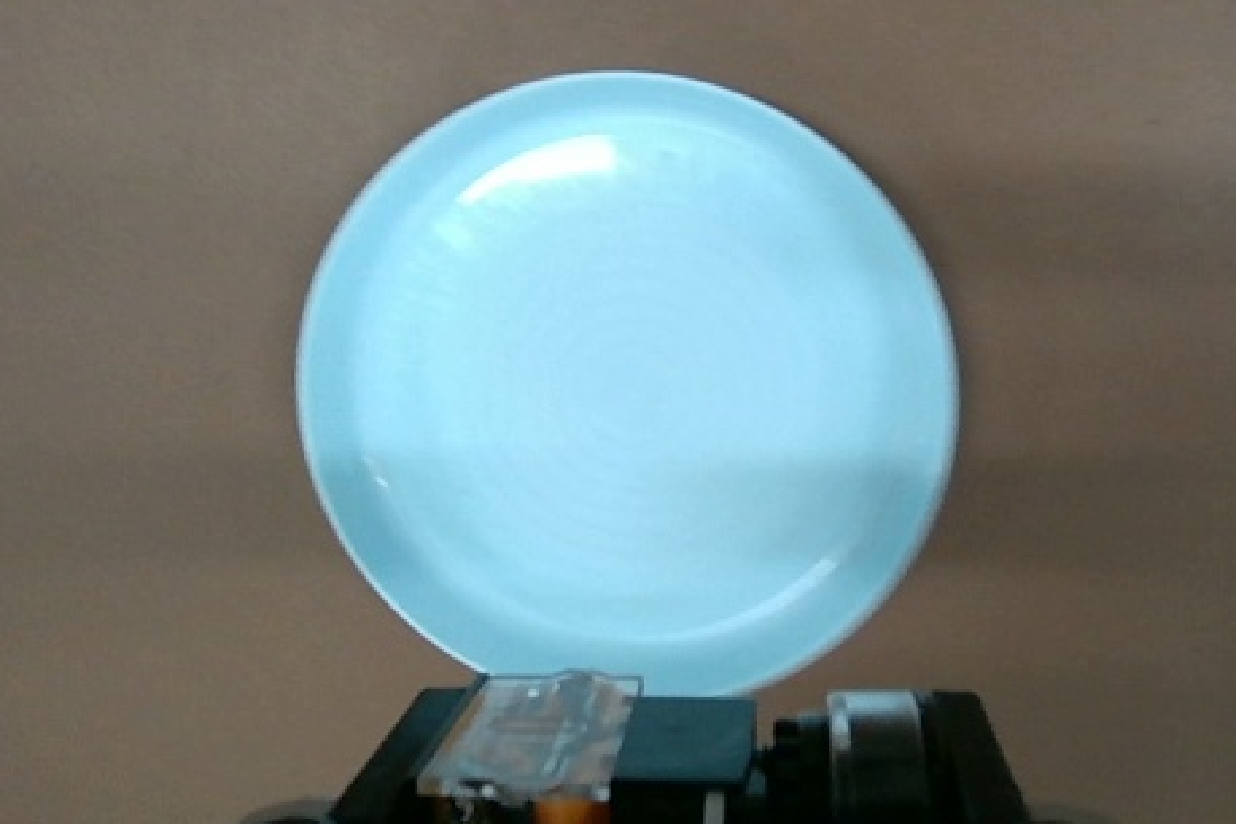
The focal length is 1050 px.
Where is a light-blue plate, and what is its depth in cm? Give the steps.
Location: (631, 375)
Opposite edges: (300, 339), (954, 420)
Size in the image = √((954 − 300)² + (420 − 339)²) = 659 px
True size ≈ 18.6 cm
Depth = focal length × true size ÷ size in the image = 1050 × 18.6 ÷ 659 = 29.6 cm
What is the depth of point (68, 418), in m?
0.314
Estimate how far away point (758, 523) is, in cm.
31.6
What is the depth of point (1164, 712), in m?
0.338
